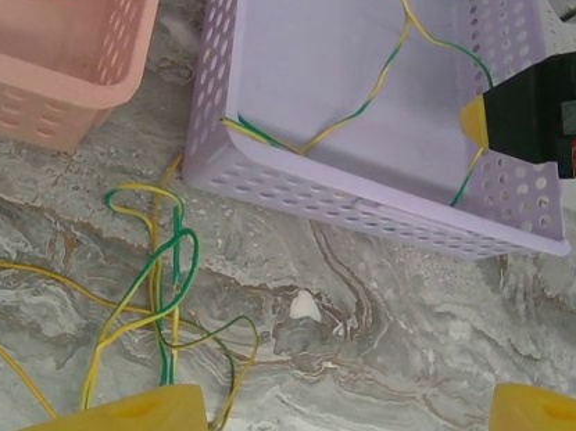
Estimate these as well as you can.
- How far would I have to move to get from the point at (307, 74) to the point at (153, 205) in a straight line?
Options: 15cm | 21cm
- 15cm
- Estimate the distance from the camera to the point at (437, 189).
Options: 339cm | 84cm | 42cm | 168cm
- 42cm
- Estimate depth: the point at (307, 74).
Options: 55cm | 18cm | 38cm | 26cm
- 38cm
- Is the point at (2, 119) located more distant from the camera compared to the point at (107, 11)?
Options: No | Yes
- No
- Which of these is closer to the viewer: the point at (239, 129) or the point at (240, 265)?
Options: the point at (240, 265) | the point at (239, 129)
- the point at (239, 129)
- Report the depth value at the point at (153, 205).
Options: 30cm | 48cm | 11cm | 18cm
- 30cm
